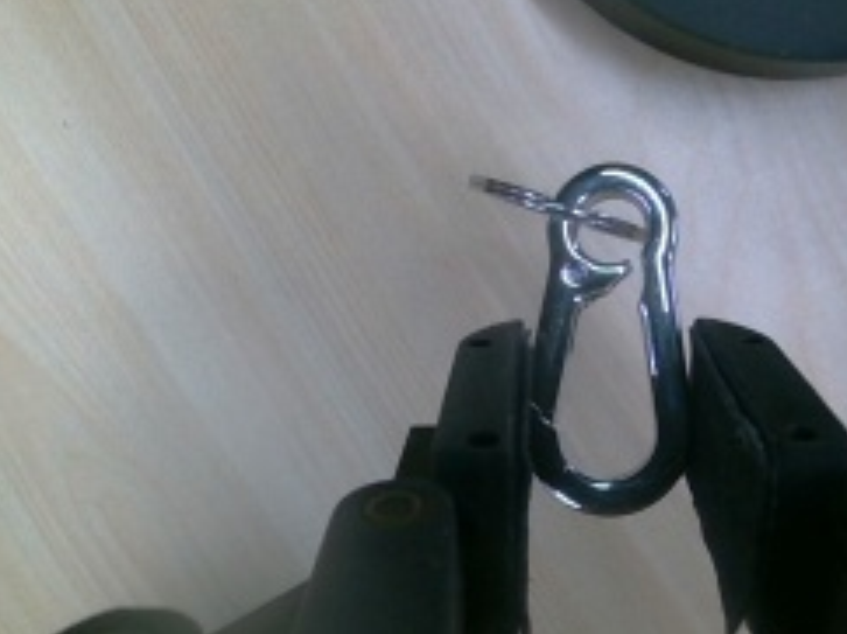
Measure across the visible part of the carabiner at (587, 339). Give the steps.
Physical size ≈ 1.9 cm
Endpoints: (537, 339), (680, 339)
Size in pixels = 680 − 537 = 143 px
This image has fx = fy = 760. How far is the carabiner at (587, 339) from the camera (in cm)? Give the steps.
Distance = focal length × physical size ÷ size in pixels = 760 × 1.9 ÷ 143 = 10.1 cm
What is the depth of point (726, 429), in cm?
8.5
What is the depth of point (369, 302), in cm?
19.0
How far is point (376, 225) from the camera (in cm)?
18.6
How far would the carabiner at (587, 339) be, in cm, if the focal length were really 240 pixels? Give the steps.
Distance = focal length × physical size ÷ size in pixels = 240 × 1.9 ÷ 143 = 3.2 cm
